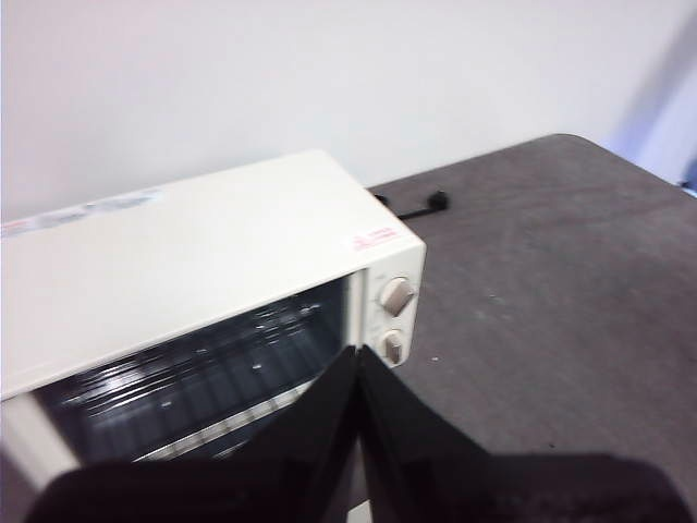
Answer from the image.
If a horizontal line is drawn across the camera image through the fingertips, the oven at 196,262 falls above it.
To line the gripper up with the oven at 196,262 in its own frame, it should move 14cm to the left and 8cm down.
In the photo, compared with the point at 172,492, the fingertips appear higher.
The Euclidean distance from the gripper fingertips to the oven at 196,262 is 33cm.
